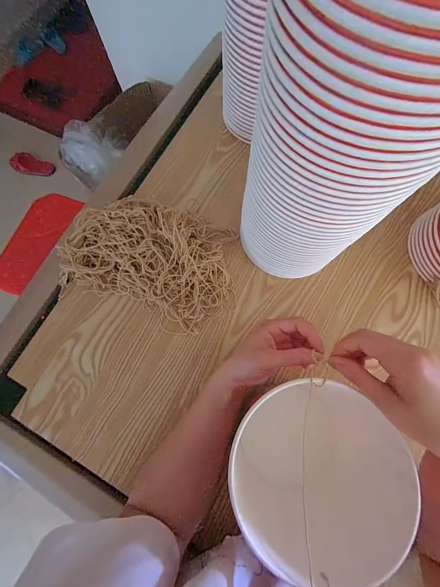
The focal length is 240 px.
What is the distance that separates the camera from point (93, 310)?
38.3 centimetres

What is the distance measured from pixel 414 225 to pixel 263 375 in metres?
0.368

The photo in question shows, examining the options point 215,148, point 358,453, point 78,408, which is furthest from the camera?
point 215,148

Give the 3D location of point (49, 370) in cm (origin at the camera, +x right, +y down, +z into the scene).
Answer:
(-25.6, 11.6, 36.4)

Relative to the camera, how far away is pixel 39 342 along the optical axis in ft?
1.225

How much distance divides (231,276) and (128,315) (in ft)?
0.579

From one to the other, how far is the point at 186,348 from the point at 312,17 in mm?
350

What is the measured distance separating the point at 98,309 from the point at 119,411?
158 millimetres

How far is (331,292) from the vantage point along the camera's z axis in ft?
1.263

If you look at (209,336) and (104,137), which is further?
(104,137)

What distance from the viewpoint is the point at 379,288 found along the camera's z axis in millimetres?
385

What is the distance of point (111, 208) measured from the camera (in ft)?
1.186

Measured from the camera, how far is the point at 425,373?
0.192 meters

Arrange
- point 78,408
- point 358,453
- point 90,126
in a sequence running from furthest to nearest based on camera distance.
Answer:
point 90,126 > point 78,408 > point 358,453

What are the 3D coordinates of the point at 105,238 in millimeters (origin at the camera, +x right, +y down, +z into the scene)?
(-168, -80, 354)

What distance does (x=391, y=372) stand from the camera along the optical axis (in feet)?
0.664

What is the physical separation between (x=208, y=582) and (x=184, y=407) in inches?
6.93

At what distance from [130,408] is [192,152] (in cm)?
45.1

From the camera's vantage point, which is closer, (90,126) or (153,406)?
(153,406)

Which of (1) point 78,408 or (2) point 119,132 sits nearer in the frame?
(1) point 78,408

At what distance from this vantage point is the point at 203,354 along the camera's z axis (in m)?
0.369

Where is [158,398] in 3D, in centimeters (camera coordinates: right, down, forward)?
(-9.1, 15.5, 35.6)

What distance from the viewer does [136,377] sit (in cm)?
36.4
